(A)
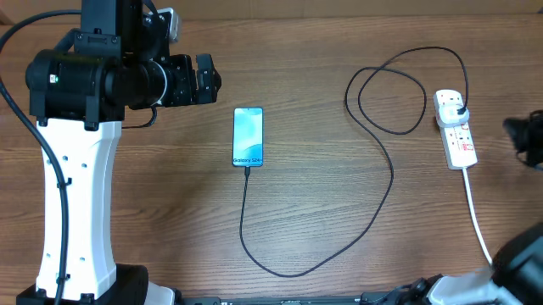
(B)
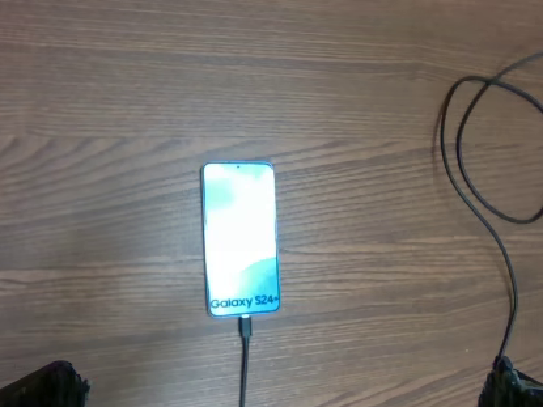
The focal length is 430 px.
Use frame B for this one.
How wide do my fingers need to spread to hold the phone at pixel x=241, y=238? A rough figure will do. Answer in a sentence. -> That'd be about 79 millimetres.
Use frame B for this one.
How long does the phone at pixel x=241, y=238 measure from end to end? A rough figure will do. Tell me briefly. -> 159 millimetres end to end.
